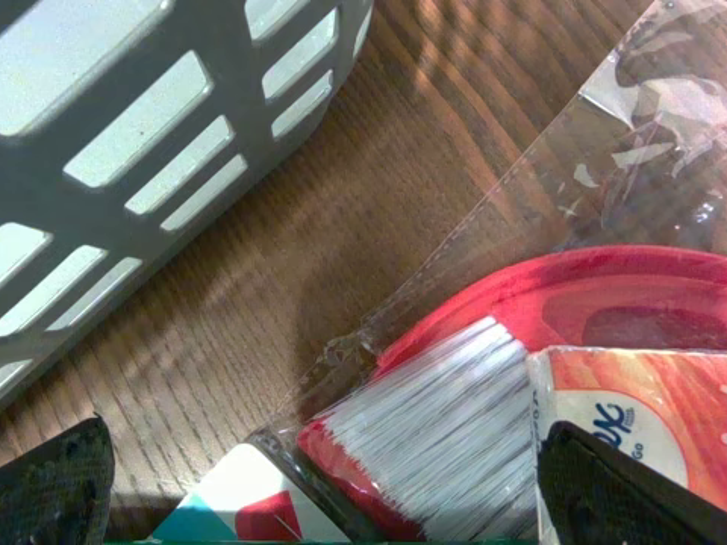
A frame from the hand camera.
Question: Of the spot at (x=46, y=329) and the spot at (x=476, y=327), which lies nearer to the camera?
Answer: The spot at (x=46, y=329).

Question: Who's closer to the camera, the spot at (x=93, y=267) or the spot at (x=252, y=302)?
Answer: The spot at (x=93, y=267).

Question: depth of the spot at (x=530, y=282)
Answer: Roughly 15.9 centimeters.

Question: In this picture, how far from the camera is the spot at (x=252, y=273)?
Answer: Roughly 17.4 centimeters.

Question: What is the distance between the camera and the spot at (x=680, y=156)?
Answer: Roughly 18.4 centimeters.

